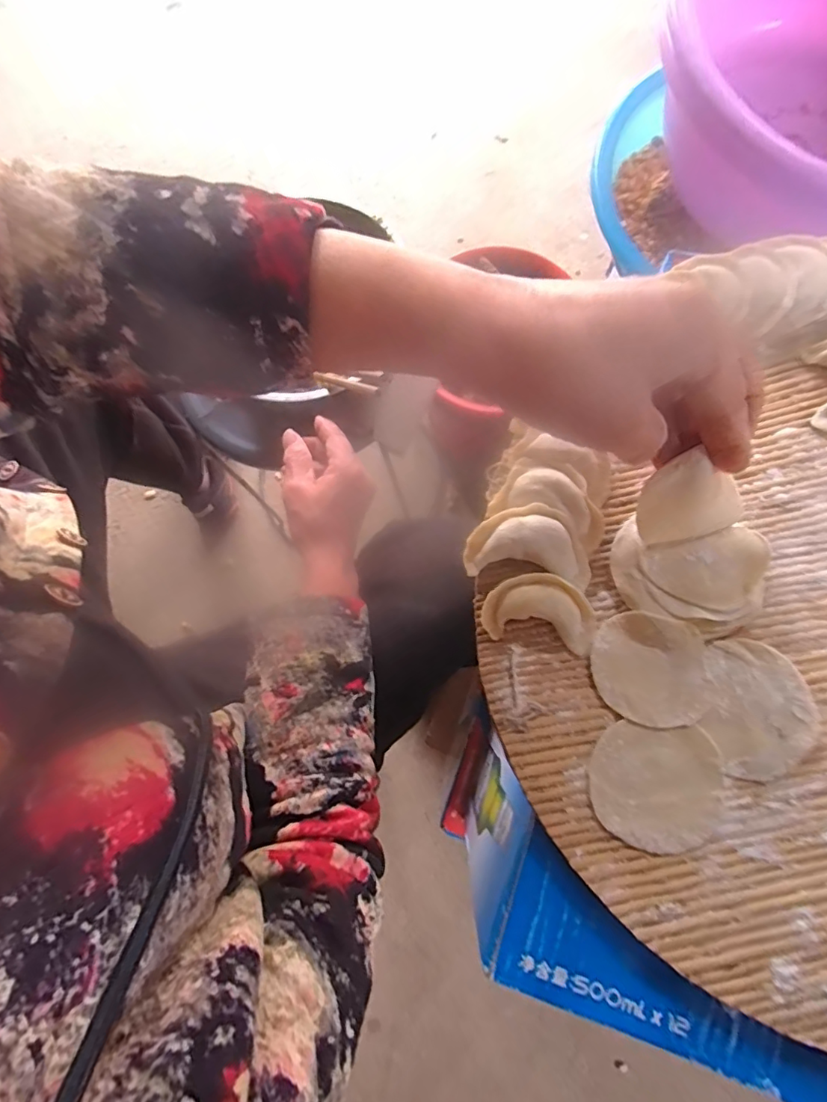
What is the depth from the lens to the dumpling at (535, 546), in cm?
26.8
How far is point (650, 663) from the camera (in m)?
0.25
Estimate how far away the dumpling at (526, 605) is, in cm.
26.0
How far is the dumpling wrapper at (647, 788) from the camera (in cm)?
24.6
